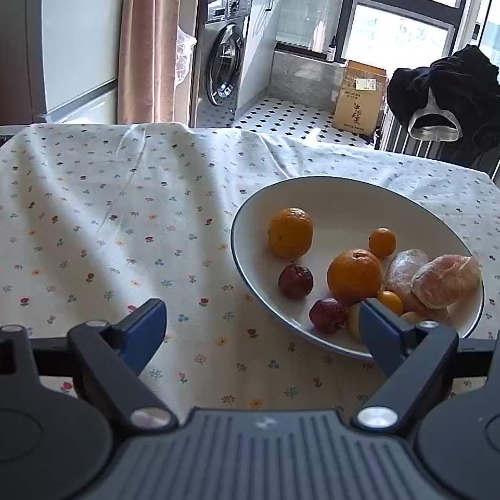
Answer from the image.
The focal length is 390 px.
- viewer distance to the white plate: 36.2 centimetres
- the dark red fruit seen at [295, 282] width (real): 2.6 centimetres
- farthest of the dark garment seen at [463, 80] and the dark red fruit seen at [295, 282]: The dark garment
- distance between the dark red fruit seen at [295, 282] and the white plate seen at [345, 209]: 11.5 centimetres
